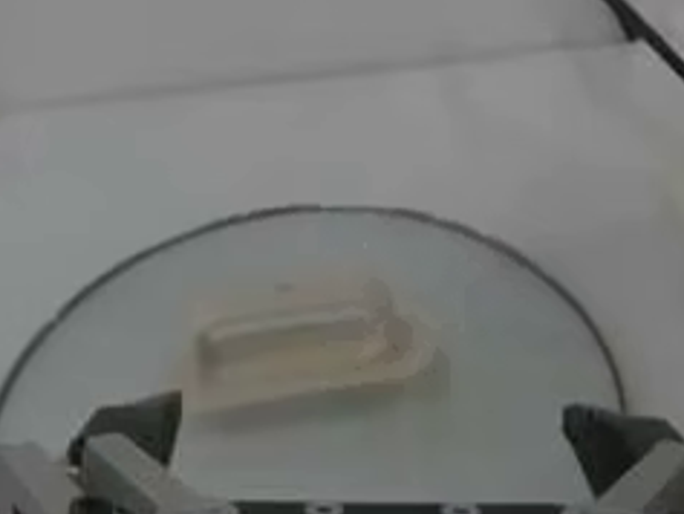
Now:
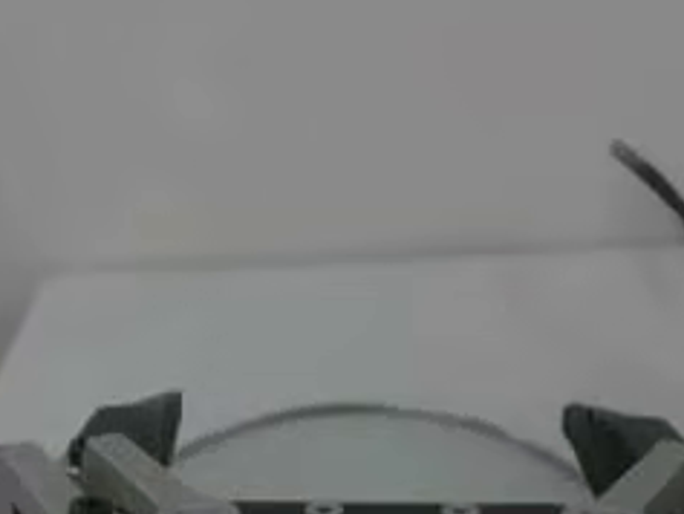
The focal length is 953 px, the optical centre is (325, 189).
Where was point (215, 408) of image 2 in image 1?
[167, 223]
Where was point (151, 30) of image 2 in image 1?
out of view
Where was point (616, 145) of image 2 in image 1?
out of view
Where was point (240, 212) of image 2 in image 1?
[181, 41]
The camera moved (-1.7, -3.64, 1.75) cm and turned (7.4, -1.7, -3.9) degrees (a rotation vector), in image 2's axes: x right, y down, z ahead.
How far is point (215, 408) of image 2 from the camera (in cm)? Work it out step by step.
In image 1: (167, 223)
Lens distortion: small
Without the rotation = (167, 223) rotated by (-7.4, 1.7, 3.9) degrees = (188, 337)
Disparity in y = 337 - 408 = -71 px
Pixels from centre = 337 - 189 = 148 px
Depth = (focal length · move down - pixels from centre · move ahead) / disparity = (953 · (-3.64) - 148 · 1.75) / (-71) = (-3468.92 - 259) / (-71) = -3727.92 / (-71) = 52.5 cm
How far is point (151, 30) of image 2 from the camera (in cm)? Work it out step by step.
In image 1: out of view, so can't triangulate
Depth ≈ 57.5 cm
